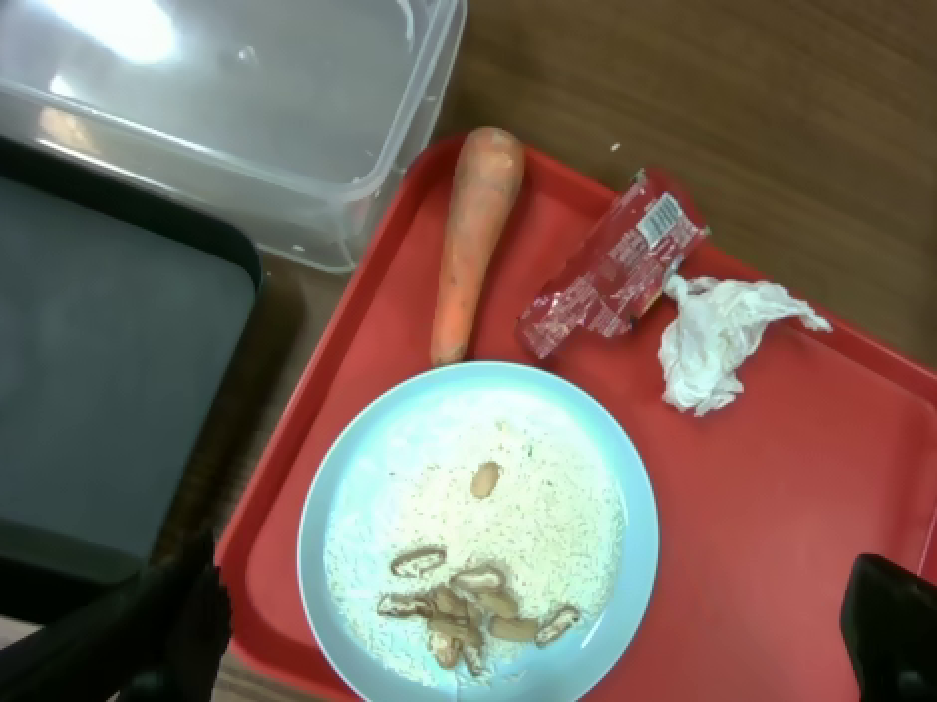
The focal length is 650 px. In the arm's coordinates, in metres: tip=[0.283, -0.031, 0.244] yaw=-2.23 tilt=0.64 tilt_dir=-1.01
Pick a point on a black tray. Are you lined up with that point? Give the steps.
Black tray: pixel (36, 399)
Going straight down, the gripper lands at: (414, 490)
Offset right in the picture ≈ -0.176 m
Offset up in the picture ≈ 0.043 m
Picture right, in the arm's axes = (cos(yaw), sin(yaw)) = (cos(-2.23), sin(-2.23)) = (-0.612, -0.790)
Picture up, in the arm's axes = (-sin(yaw), cos(yaw)) = (0.790, -0.612)
Move = offset right × picture right + offset up × picture up = -0.176 × (-0.612, -0.790) + 0.043 × (0.790, -0.612) = (0.142, 0.113) m
Target = tip + move = (0.283, -0.031) + (0.142, 0.113) = (0.425, 0.082) m
Length of the move = √(0.142² + 0.113²) = 0.181 m
Lined up (within 0.02 m)? 0.181 ≥ 0.02, so no
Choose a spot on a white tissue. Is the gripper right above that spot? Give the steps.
White tissue: pixel (718, 336)
Going straight down, the gripper lands at: (414, 490)
Offset right in the picture ≈ 0.162 m
Offset up in the picture ≈ 0.085 m
Picture right, in the arm's axes = (cos(yaw), sin(yaw)) = (cos(-2.23), sin(-2.23)) = (-0.612, -0.790)
Picture up, in the arm's axes = (-sin(yaw), cos(yaw)) = (0.790, -0.612)
Move = offset right × picture right + offset up × picture up = 0.162 × (-0.612, -0.790) + 0.085 × (0.790, -0.612) = (-0.032, -0.180) m
Target = tip + move = (0.283, -0.031) + (-0.032, -0.180) = (0.251, -0.211) m
Length of the move = √((-0.032)² + (-0.180)²) = 0.183 m
Lined up (within 0.02 m)? 0.183 ≥ 0.02, so no
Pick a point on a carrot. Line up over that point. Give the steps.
Carrot: pixel (471, 240)
Going straight down, the gripper lands at: (414, 490)
Offset right in the picture ≈ 0.024 m
Offset up in the picture ≈ 0.129 m
Picture right, in the arm's axes = (cos(yaw), sin(yaw)) = (cos(-2.23), sin(-2.23)) = (-0.612, -0.790)
Picture up, in the arm's axes = (-sin(yaw), cos(yaw)) = (0.790, -0.612)
Move = offset right × picture right + offset up × picture up = 0.024 × (-0.612, -0.790) + 0.129 × (0.790, -0.612) = (0.087, -0.098) m
Target = tip + move = (0.283, -0.031) + (0.087, -0.098) = (0.370, -0.129) m
Length of the move = √(0.087² + (-0.098)²) = 0.131 m
Lined up before moving (within 0.02 m)? 0.131 ≥ 0.02, so no
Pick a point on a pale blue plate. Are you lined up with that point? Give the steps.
Pale blue plate: pixel (475, 535)
Going straight down, the gripper lands at: (414, 490)
Offset right in the picture ≈ 0.033 m
Offset up in the picture ≈ -0.023 m
Picture right, in the arm's axes = (cos(yaw), sin(yaw)) = (cos(-2.23), sin(-2.23)) = (-0.612, -0.790)
Picture up, in the arm's axes = (-sin(yaw), cos(yaw)) = (0.790, -0.612)
Move = offset right × picture right + offset up × picture up = 0.033 × (-0.612, -0.790) + (-0.023) × (0.790, -0.612) = (-0.038, -0.012) m
Target = tip + move = (0.283, -0.031) + (-0.038, -0.012) = (0.245, -0.043) m
Length of the move = √((-0.038)² + (-0.012)²) = 0.040 m
Lined up (within 0.02 m)? 0.040 ≥ 0.02, so no
